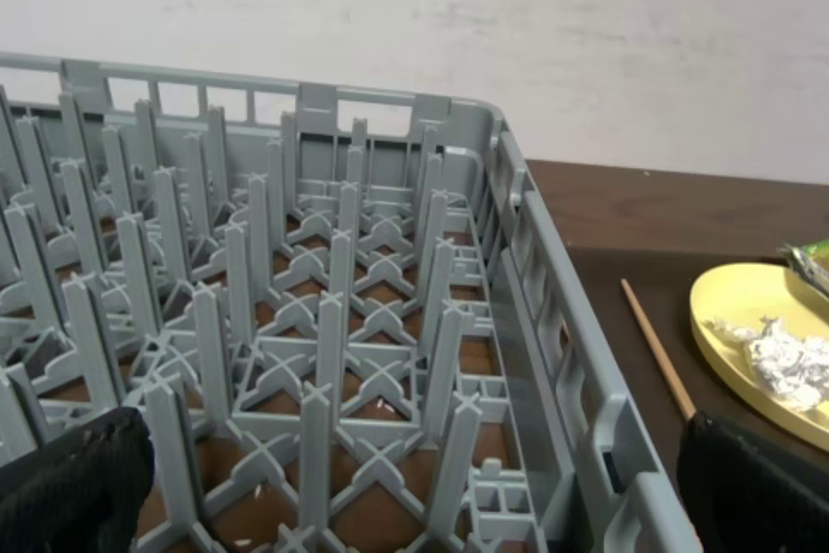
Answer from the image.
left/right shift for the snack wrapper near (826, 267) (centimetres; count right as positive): 31.4
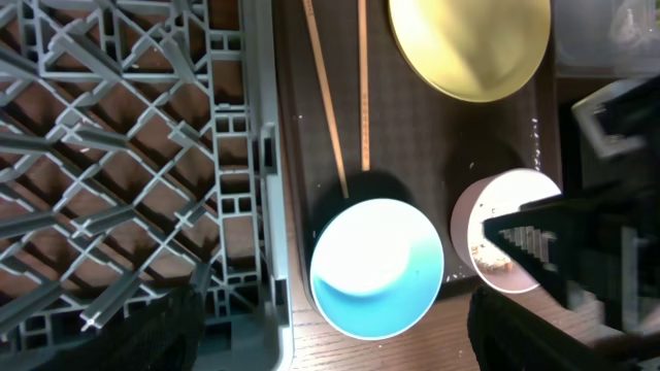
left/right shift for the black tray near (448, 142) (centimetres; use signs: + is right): 11.9
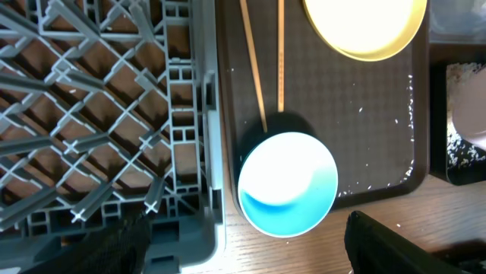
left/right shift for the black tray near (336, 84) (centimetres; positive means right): 12.3
